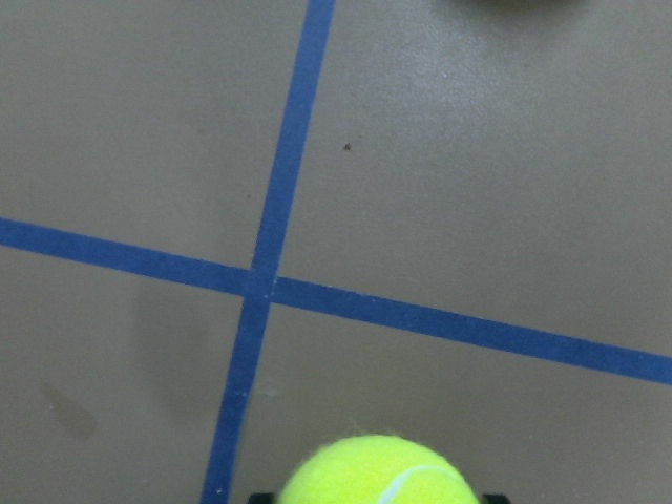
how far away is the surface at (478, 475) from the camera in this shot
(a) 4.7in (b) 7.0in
b
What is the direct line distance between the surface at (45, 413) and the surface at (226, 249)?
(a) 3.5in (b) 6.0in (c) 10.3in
a
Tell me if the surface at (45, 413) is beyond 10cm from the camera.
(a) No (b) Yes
b
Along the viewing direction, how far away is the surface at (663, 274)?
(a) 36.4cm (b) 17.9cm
b
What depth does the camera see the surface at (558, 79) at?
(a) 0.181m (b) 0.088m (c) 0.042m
a
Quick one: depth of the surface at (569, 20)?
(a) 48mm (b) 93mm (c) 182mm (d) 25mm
c
